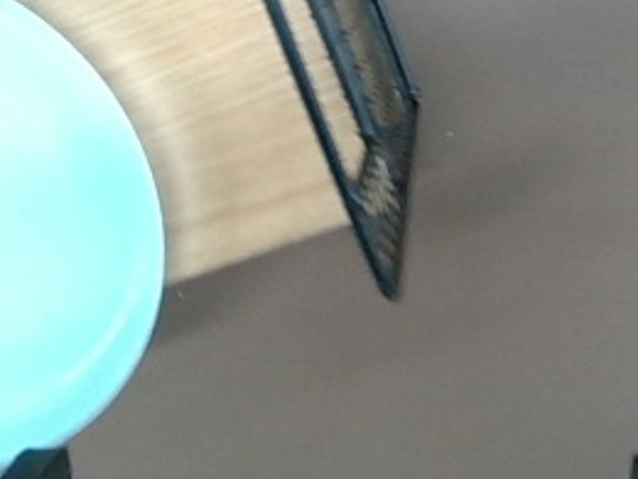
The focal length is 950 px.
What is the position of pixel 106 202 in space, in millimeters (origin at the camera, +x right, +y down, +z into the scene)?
(-72, -13, 337)

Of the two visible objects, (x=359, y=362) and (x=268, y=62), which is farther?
(x=359, y=362)

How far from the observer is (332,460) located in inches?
21.90

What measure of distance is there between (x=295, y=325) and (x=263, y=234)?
0.646 feet

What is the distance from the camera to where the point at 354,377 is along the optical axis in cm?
53.7

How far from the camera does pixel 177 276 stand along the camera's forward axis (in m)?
0.349

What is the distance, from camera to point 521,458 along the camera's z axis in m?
0.541

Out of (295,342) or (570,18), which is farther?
(295,342)

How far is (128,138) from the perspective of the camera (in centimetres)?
32.5

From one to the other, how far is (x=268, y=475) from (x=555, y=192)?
0.758ft

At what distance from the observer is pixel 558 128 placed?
0.474m

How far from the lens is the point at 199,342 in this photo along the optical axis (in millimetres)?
541

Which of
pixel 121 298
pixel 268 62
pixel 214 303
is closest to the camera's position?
pixel 268 62

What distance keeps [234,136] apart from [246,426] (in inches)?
10.48

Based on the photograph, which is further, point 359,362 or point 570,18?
point 359,362

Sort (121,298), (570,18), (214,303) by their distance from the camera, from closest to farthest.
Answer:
(121,298) < (570,18) < (214,303)

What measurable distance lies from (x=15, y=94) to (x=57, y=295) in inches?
2.89

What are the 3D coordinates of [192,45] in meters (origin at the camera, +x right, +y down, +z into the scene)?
(-0.042, -0.065, 0.319)

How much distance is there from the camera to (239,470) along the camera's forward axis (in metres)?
0.566

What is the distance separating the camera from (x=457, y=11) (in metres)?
0.459

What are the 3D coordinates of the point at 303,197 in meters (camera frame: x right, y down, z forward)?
(-0.005, -0.015, 0.333)

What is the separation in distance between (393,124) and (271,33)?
122 mm

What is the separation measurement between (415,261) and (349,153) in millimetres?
191
